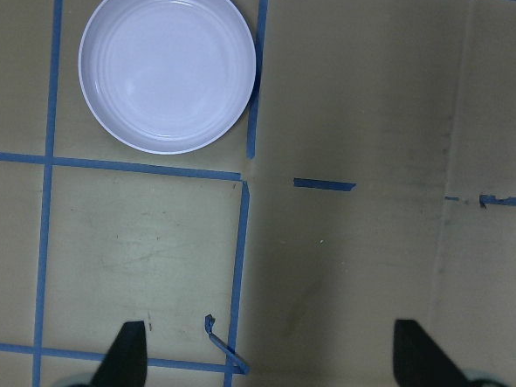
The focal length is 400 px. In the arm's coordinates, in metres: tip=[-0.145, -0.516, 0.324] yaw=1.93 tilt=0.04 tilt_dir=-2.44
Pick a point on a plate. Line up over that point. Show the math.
Plate: pixel (167, 54)
Going straight down, the gripper lands at: (255, 208)
Gap right in the picture ~ -0.102 m
Gap up in the picture ~ 0.184 m
Picture right, in the arm's axes = (cos(yaw), sin(yaw)) = (cos(1.93), sin(1.93)) = (-0.352, 0.936)
Picture up, in the arm's axes = (-sin(yaw), cos(yaw)) = (-0.936, -0.352)
Move = gap right * picture right + gap up * picture up = -0.102 * (-0.352, 0.936) + 0.184 * (-0.936, -0.352) = (-0.136, -0.160) m
Goal = tip + move = (-0.145, -0.516) + (-0.136, -0.160) = (-0.281, -0.676) m
Length of the move = sqrt((-0.136)**2 + (-0.160)**2) = 0.210 m
Already lined up (within 0.02 m)? 0.210 >= 0.02, so no
